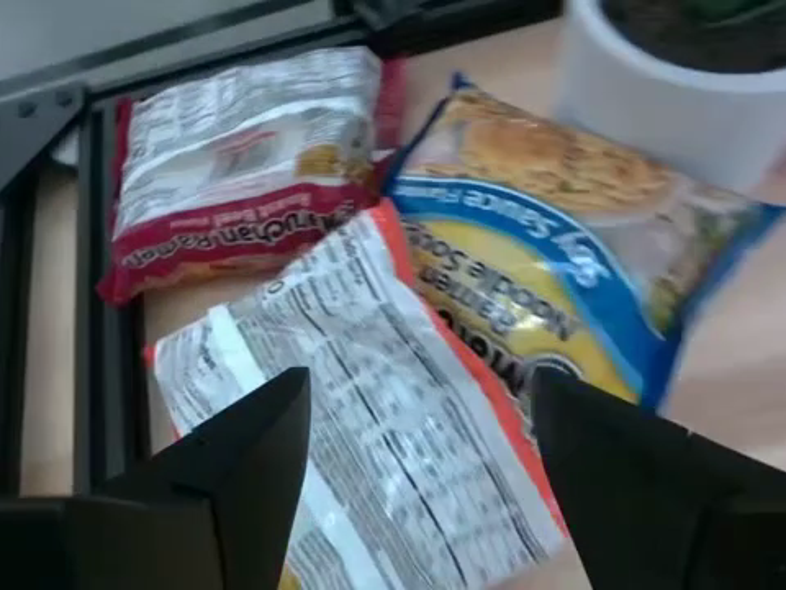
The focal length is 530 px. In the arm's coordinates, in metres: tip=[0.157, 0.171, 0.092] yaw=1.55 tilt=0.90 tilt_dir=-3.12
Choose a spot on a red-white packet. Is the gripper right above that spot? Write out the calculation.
Red-white packet: pixel (244, 164)
Going straight down, the gripper lands at: (418, 460)
Offset right in the image ≈ -0.060 m
Offset up in the image ≈ 0.106 m
Image right, in the arm's axes = (cos(yaw), sin(yaw)) = (cos(1.55), sin(1.55)) = (0.021, 1.000)
Image up, in the arm's axes = (-sin(yaw), cos(yaw)) = (-1.000, 0.021)
Move = offset right × image right + offset up × image up = -0.060 × (0.021, 1.000) + 0.106 × (-1.000, 0.021) = (-0.107, -0.058) m
New position = tip + move = (0.157, 0.171) + (-0.107, -0.058) = (0.050, 0.113) m
Distance to move = √((-0.107)² + (-0.058)²) = 0.122 m
Lined up (within 0.02 m)? 0.122 ≥ 0.02, so no
